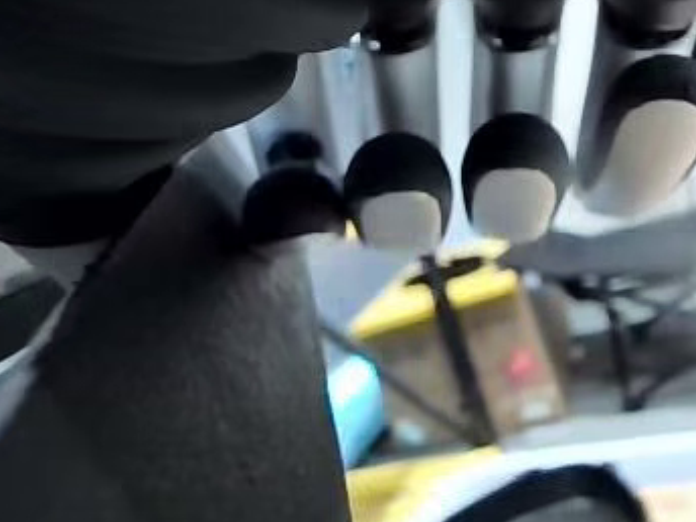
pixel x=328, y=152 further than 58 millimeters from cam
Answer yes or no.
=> yes
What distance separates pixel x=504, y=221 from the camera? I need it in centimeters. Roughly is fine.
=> Approximately 11 centimeters.
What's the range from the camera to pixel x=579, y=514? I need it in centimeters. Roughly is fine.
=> About 31 centimeters from the camera.
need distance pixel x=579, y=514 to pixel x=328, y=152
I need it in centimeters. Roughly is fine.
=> It's about 28 centimeters.
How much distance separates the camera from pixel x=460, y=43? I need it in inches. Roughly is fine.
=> Somewhere near 4 inches.
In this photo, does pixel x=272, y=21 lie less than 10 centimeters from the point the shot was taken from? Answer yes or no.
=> yes
